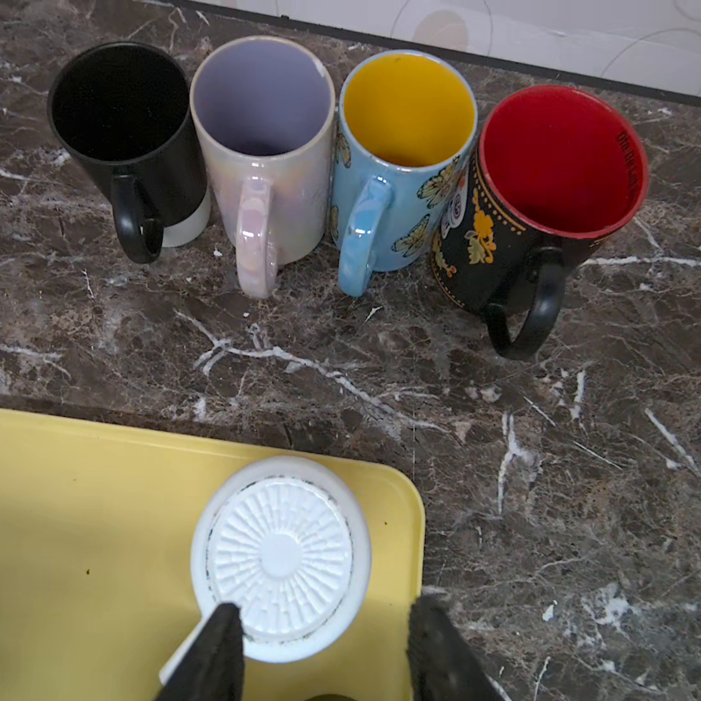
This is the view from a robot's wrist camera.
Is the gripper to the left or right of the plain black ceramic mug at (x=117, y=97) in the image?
right
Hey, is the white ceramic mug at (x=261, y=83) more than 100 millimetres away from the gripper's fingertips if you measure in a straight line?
Yes
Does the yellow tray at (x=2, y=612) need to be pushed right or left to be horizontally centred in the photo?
right
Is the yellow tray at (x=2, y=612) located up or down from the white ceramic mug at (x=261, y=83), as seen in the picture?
down
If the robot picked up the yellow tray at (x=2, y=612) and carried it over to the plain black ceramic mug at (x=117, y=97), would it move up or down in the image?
up
